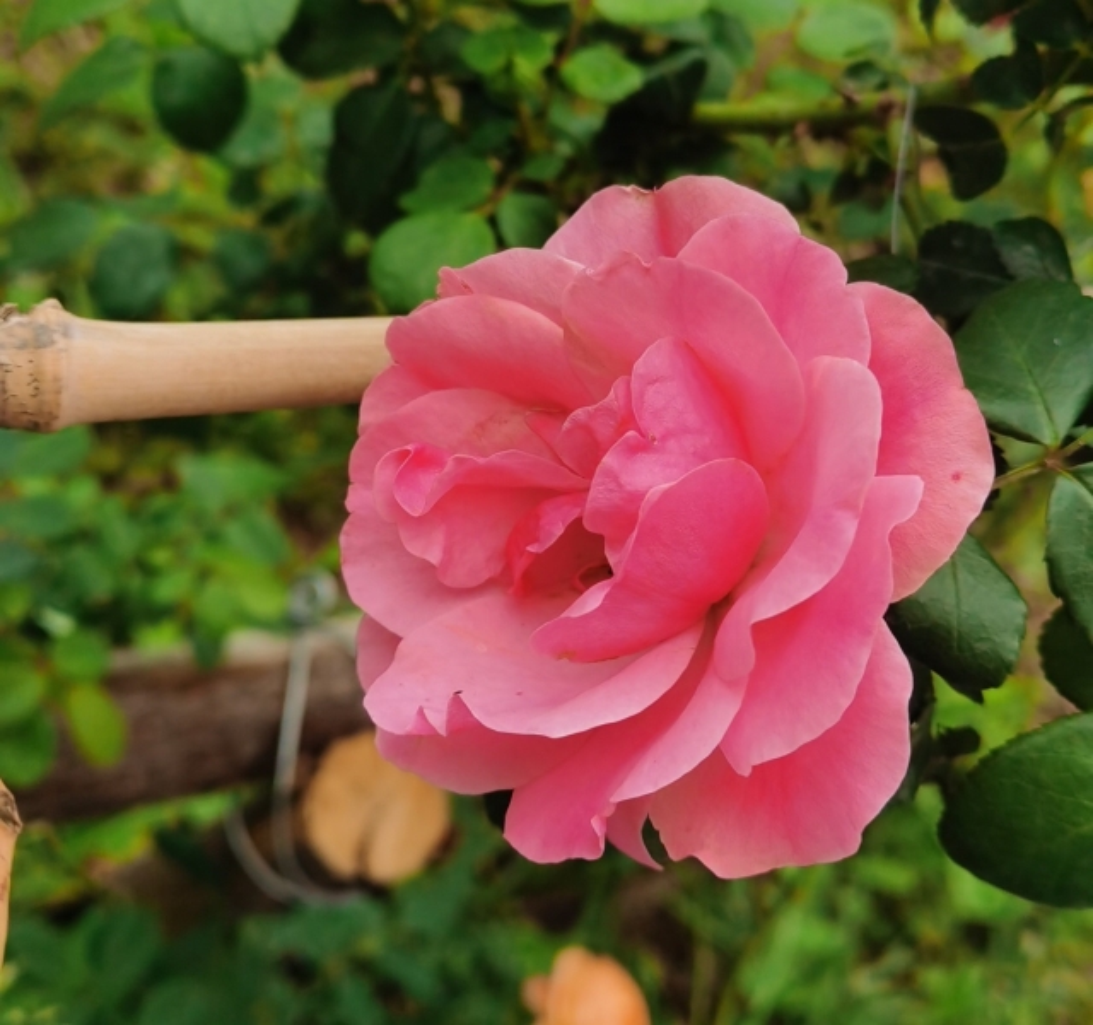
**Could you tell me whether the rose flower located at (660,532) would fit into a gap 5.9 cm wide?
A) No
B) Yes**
A) No

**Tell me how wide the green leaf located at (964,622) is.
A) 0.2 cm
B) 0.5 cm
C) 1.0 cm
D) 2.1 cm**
D) 2.1 cm

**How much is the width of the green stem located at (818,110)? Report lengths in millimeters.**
5 mm

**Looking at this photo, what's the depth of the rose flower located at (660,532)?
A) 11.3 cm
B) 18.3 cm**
B) 18.3 cm

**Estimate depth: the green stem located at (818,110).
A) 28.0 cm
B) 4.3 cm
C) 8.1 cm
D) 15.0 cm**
A) 28.0 cm

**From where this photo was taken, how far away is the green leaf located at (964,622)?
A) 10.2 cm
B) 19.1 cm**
B) 19.1 cm

